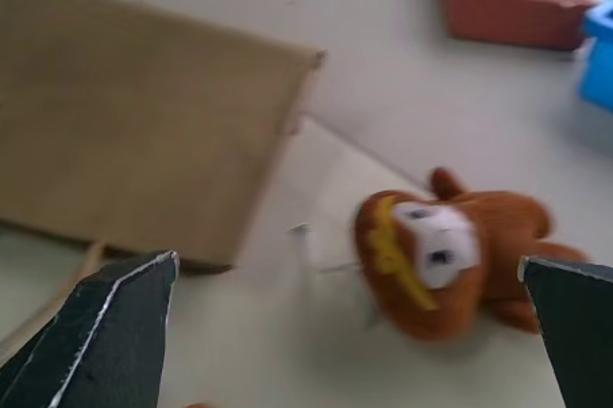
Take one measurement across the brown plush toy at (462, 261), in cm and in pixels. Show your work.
True span ~ 7.3 cm
Edge pixels: (437, 339), (485, 192)
Span in pixels = sqrt((485 - 437)**2 + (339 - 192)**2) = 155 px
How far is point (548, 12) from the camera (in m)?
0.446
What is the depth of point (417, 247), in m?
0.218
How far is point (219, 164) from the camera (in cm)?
27.3
